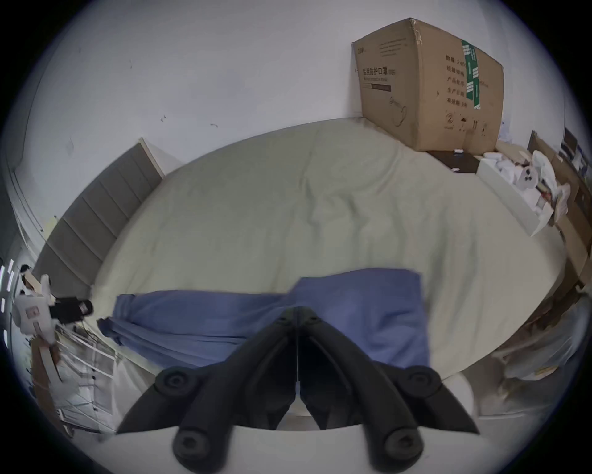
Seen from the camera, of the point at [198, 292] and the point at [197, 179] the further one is the point at [197, 179].
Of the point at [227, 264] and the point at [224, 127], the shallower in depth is the point at [227, 264].
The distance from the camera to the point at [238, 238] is 362 millimeters.
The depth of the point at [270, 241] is 333 millimeters.
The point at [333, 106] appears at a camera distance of 848 millimeters.
